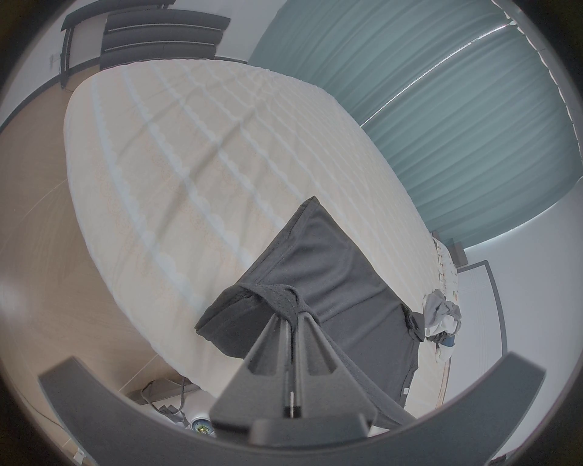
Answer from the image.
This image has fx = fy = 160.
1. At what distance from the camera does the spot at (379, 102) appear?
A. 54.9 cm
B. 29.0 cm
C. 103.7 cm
C
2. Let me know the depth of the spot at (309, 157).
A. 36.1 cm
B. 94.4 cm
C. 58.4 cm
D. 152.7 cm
A
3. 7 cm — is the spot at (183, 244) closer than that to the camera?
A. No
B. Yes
A
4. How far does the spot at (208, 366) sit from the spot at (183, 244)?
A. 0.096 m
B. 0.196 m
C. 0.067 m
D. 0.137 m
D
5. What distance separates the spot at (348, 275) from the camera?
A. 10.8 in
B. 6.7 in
A
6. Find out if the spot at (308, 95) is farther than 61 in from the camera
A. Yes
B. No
B
